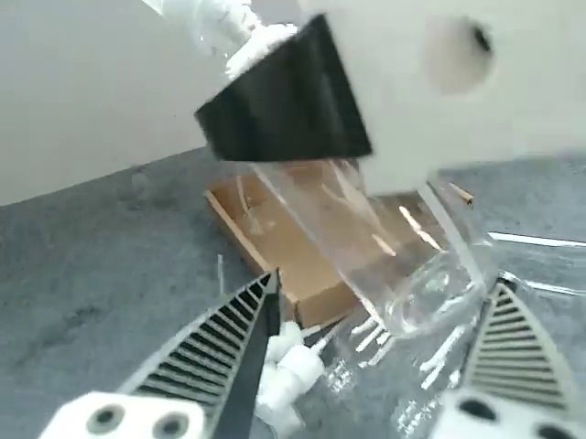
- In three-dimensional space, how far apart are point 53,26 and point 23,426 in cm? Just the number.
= 32.4
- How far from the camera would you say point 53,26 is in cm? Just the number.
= 36.7
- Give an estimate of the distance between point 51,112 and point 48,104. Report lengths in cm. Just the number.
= 0.9
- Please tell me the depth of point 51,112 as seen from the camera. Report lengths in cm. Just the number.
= 41.3
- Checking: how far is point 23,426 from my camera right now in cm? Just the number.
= 26.4
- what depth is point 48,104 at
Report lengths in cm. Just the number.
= 40.7
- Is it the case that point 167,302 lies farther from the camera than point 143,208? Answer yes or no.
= No
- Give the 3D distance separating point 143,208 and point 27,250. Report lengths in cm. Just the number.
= 11.1
